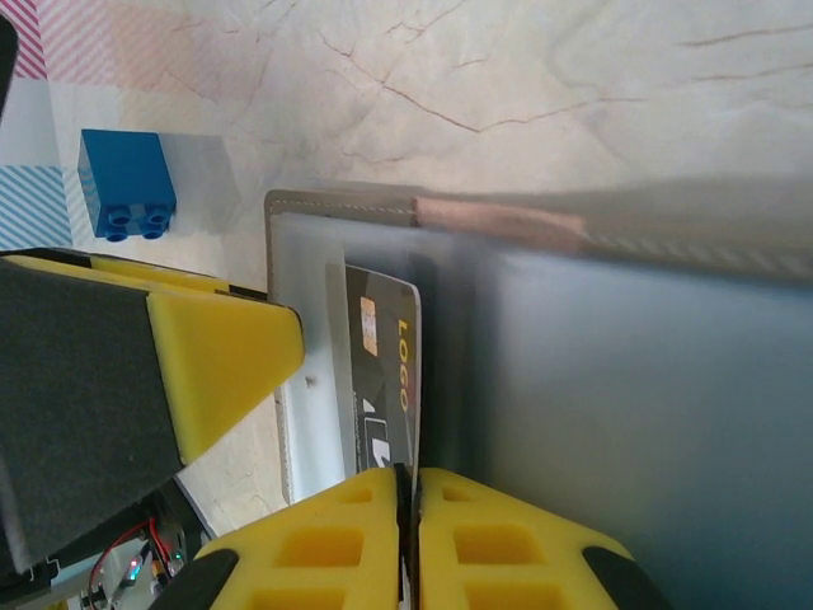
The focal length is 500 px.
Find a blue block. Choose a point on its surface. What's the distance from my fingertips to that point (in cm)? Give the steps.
Where the fingertips would meet: pixel (408, 495), depth: about 9.3 cm
Blue block: pixel (125, 181), depth: about 22.2 cm
Forward = object depth - fingertip depth = 22.2 - 9.3 = 12.9 cm
Right of the fingertips: about -12.5 cm
Down from the fingertips: about -9.1 cm
Distance = sqrt(forward^2 + right^2 + down^2) = sqrt(12.9^2 + (-12.5)^2 + (-9.1)^2) = 20.1 cm
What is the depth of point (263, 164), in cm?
15.9
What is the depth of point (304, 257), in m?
0.136
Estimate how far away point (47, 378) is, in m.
0.091
